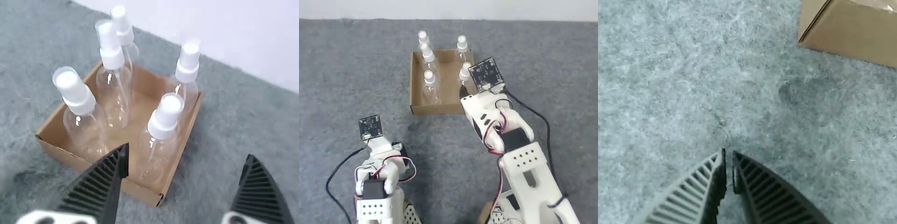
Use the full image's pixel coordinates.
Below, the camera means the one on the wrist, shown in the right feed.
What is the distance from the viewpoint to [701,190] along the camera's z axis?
0.101 metres

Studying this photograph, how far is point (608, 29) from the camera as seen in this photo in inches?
6.14

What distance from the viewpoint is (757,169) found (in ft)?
0.373

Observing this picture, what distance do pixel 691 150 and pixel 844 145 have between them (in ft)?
0.276

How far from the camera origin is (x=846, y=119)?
0.510 feet

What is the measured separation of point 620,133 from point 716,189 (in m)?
0.066

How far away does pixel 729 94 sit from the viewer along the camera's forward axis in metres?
0.153

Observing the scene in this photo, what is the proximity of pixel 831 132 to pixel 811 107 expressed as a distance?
1.8 cm

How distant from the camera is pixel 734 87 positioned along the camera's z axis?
154mm

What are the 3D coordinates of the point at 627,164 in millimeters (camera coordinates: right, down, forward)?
(-60, 27, 139)

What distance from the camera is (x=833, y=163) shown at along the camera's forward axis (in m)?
0.148

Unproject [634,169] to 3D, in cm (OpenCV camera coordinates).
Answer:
(-5.7, 2.9, 13.8)

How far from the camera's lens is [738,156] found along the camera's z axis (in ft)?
0.418

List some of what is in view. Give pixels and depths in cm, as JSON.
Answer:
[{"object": "table", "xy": [657, 59], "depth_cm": 15.4}]

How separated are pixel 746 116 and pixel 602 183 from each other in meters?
0.079
